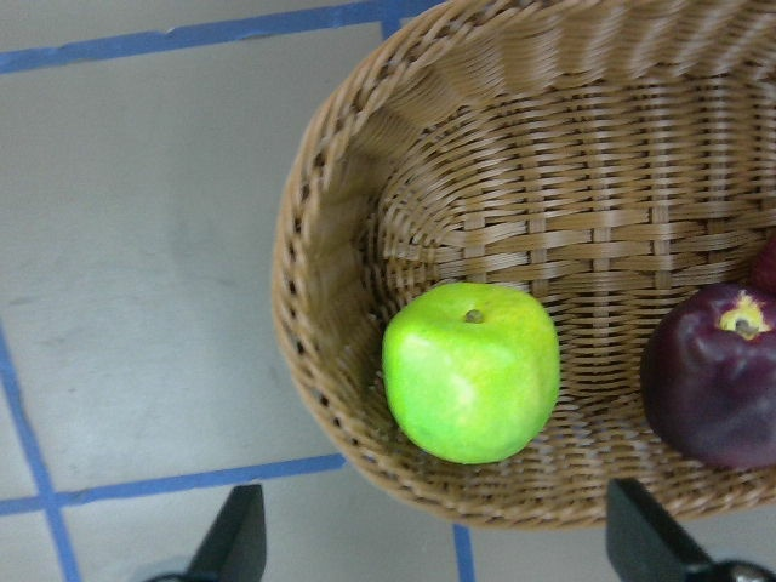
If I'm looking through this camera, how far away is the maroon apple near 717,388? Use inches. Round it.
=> Maybe 10 inches.
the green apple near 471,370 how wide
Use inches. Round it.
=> 3 inches, roughly.
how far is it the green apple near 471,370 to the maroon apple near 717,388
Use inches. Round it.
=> ~4 inches
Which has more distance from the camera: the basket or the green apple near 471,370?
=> It's the basket.
